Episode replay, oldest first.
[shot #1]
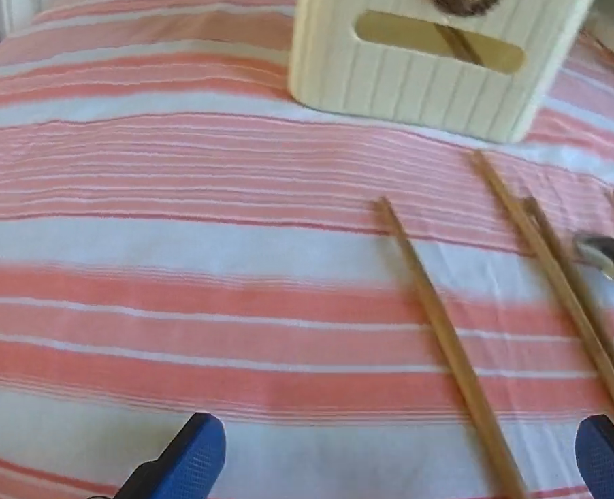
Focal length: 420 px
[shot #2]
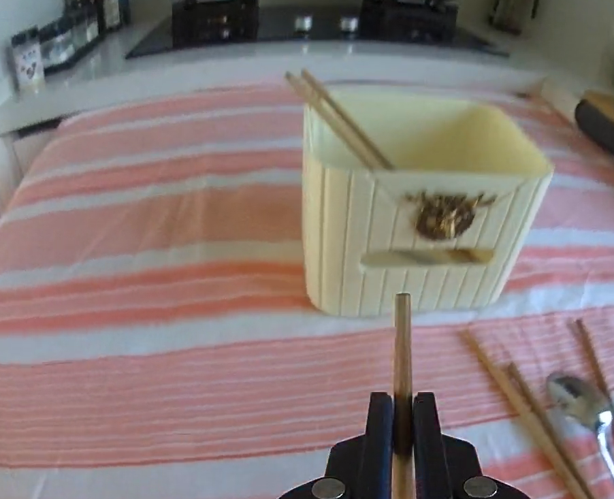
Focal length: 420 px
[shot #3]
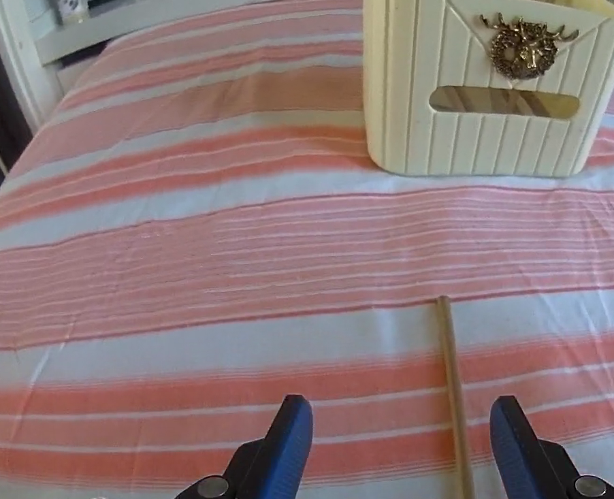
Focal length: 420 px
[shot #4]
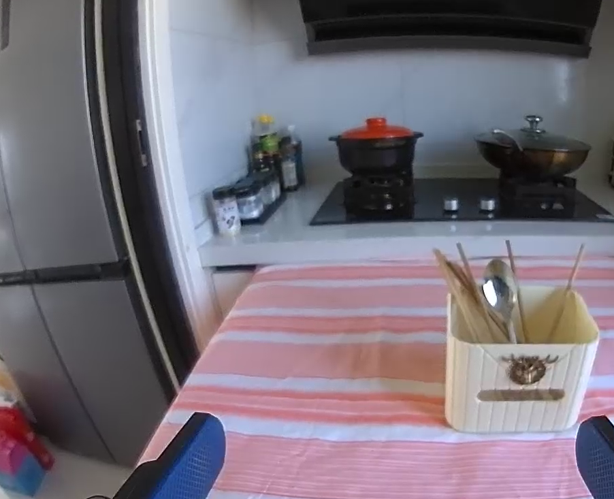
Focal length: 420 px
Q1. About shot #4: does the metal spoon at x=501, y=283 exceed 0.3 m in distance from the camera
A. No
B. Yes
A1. B

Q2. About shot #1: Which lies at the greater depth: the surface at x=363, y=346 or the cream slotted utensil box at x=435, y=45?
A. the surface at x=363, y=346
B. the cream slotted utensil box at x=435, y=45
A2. B

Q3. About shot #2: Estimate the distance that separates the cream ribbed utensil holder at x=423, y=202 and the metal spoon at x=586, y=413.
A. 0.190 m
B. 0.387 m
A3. A

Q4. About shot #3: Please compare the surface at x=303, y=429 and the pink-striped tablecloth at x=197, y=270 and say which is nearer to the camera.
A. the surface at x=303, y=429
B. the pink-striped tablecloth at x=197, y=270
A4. A

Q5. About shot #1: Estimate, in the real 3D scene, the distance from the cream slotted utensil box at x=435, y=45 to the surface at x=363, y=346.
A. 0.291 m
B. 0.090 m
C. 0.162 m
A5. C

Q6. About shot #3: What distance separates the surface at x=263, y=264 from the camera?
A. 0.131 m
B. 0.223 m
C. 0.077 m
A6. B

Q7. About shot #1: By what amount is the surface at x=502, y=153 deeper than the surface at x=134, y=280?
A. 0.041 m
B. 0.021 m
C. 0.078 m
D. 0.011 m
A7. C

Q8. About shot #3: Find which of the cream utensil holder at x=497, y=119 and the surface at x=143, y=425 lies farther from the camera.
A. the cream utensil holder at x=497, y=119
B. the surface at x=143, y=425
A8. A

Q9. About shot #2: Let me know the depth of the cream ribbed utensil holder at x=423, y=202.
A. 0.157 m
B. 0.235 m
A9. B

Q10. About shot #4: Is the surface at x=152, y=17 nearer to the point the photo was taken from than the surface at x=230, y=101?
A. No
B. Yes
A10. B

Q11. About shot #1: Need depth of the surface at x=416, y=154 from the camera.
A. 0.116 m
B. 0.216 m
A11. B

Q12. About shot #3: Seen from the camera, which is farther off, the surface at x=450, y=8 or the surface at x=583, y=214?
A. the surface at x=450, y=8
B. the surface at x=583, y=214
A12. B

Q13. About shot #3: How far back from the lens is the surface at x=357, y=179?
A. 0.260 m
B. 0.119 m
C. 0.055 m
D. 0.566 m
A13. A

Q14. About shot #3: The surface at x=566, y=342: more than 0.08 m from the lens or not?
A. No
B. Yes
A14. B

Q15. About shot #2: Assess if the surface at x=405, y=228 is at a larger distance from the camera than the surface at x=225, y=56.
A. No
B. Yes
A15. A

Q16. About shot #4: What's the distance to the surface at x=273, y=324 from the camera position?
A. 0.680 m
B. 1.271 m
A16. A

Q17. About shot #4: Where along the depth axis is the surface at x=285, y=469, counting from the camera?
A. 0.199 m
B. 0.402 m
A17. B

